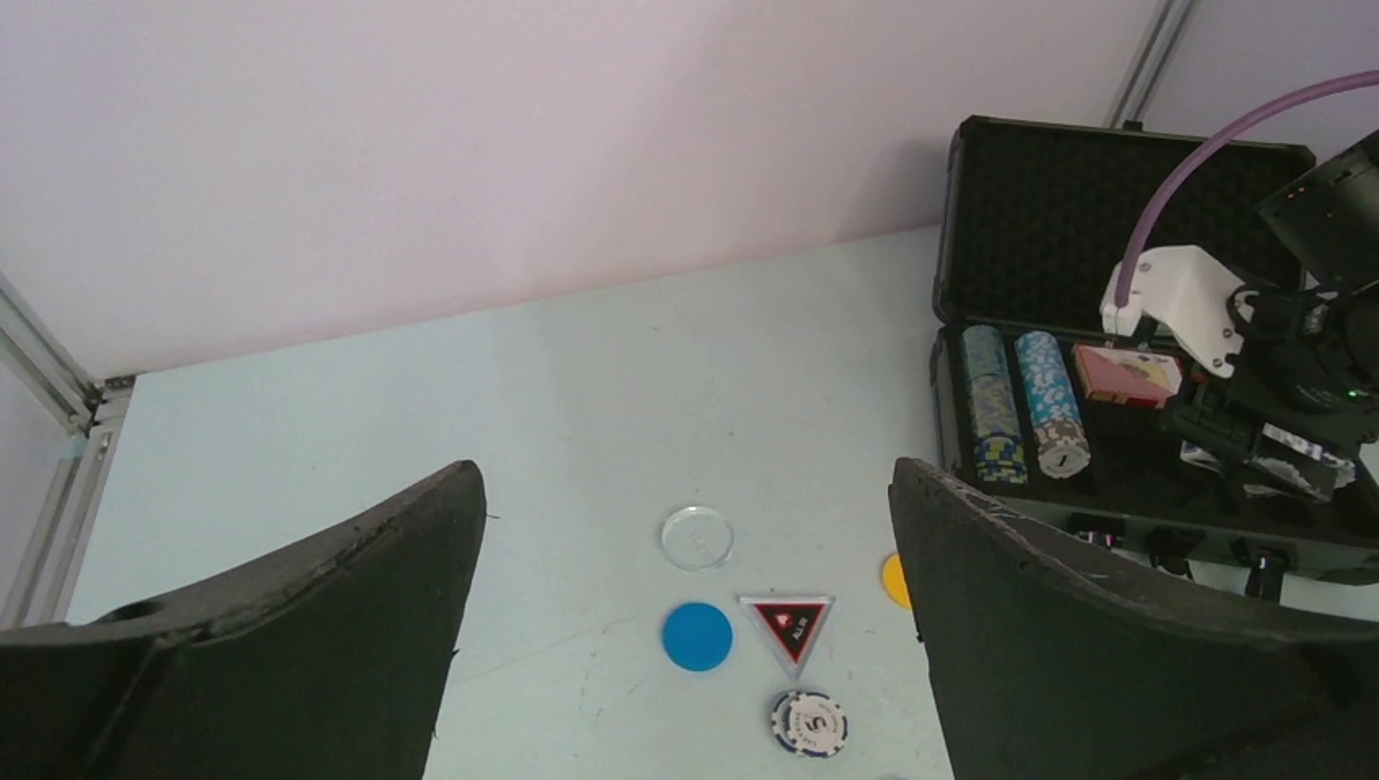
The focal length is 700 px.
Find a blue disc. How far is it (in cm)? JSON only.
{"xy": [696, 632], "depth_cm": 50.2}
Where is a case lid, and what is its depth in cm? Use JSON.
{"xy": [1051, 182], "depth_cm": 67.3}
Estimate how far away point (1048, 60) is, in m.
0.775
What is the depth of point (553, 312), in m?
0.747
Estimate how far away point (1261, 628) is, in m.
0.059
